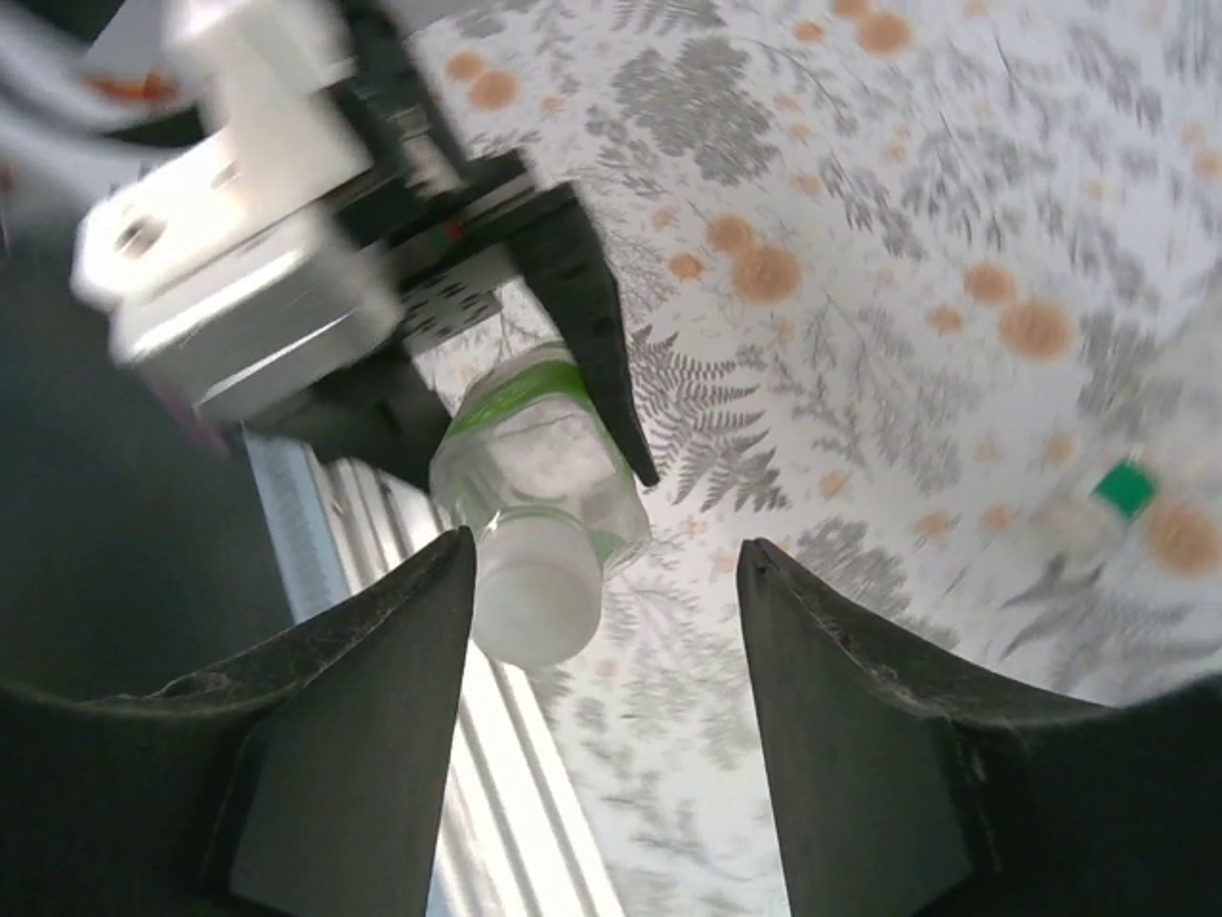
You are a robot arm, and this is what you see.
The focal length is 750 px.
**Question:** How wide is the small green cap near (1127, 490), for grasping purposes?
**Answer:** 2.7 cm

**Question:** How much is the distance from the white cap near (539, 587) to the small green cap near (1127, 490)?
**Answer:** 36.2 cm

